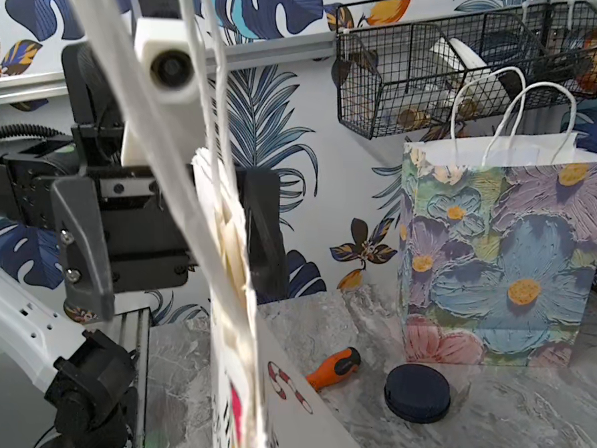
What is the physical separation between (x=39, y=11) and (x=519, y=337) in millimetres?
761

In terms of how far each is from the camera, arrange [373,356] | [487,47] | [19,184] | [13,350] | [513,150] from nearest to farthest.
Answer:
[19,184] < [13,350] < [513,150] < [373,356] < [487,47]

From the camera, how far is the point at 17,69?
0.613 m

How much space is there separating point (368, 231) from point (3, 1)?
666mm

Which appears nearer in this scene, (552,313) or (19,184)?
(19,184)

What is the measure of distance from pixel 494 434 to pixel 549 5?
62.4 cm

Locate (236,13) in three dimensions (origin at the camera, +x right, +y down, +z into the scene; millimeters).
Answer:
(-94, -281, 676)

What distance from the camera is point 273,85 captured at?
73.6cm

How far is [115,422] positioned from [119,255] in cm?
34.5

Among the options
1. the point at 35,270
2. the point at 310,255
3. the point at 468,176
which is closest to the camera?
the point at 468,176

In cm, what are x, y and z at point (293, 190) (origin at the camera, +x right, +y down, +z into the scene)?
(-1.5, -5.3, 81.2)

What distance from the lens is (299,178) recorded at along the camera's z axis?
806 millimetres

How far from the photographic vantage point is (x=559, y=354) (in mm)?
624

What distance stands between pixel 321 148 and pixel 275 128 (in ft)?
0.294

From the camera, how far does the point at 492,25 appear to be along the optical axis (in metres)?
0.776

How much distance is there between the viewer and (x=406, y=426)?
1.815ft

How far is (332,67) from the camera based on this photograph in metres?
0.750

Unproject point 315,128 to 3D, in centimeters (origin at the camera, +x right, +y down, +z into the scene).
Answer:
(2.4, -14.6, 78.2)

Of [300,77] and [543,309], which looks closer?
[543,309]

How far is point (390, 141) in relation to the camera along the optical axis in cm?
83.0

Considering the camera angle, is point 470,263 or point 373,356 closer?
point 470,263

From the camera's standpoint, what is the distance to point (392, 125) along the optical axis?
0.645 meters

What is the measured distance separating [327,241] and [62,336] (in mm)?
523
